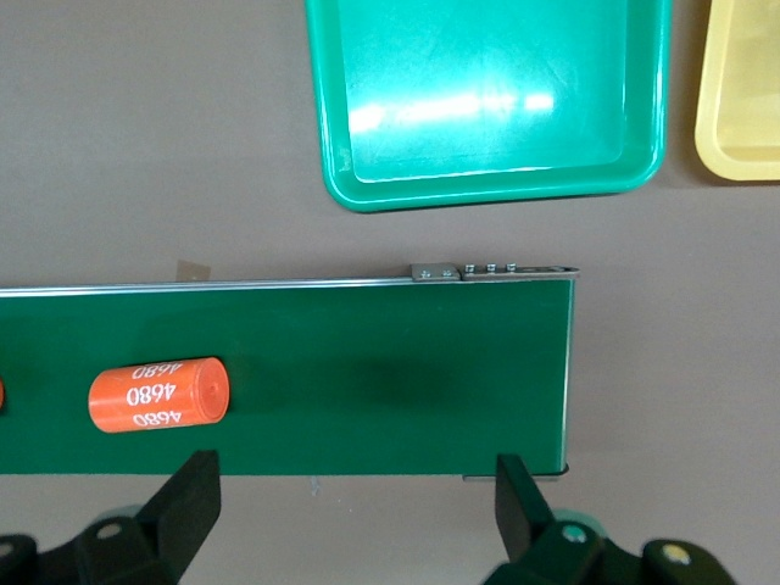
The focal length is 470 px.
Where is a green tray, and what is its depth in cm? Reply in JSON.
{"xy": [488, 193], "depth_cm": 35.4}
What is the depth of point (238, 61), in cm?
36.5
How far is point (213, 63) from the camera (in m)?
0.366
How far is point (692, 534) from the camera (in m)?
0.436
